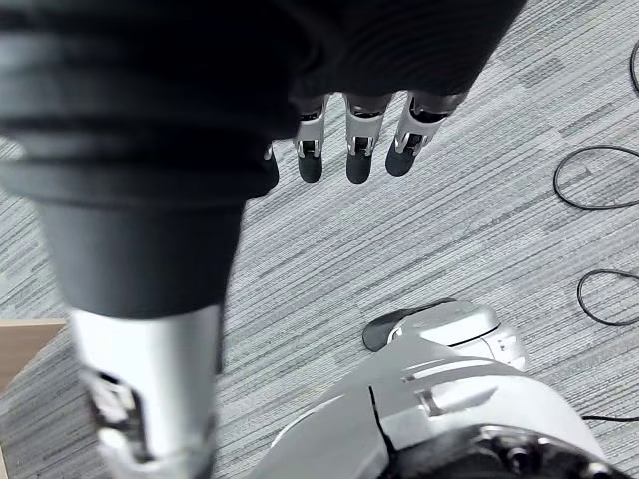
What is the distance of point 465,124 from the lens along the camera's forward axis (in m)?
0.591

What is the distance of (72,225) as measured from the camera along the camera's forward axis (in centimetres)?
5.4

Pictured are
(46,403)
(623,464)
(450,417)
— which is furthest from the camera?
(46,403)

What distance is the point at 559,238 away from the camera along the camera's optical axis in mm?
532

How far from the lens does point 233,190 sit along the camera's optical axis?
0.057 m

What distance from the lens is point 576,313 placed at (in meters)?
0.515

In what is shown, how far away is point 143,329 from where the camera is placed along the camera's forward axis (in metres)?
0.061

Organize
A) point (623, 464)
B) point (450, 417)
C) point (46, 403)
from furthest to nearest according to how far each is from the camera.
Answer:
1. point (46, 403)
2. point (623, 464)
3. point (450, 417)

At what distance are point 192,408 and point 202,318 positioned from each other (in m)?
0.022

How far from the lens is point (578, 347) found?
509 mm

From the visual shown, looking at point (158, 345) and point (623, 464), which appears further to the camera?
point (623, 464)

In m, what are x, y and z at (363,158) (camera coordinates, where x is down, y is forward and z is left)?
(-0.055, 0.176, -0.031)

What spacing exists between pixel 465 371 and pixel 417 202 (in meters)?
0.514

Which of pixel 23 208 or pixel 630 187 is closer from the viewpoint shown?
pixel 630 187

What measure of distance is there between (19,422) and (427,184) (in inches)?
49.16

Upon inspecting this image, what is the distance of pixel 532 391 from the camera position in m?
0.119

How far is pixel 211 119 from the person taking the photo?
48 mm

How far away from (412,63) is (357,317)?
0.581 meters

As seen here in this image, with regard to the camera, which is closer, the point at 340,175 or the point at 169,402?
the point at 169,402

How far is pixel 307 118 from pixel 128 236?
98 millimetres

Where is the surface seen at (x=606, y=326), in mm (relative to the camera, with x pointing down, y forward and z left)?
(128, 501, -501)

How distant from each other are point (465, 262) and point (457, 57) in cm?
57.4

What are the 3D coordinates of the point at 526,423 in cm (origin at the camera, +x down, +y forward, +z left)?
(6.0, 10.4, -7.5)
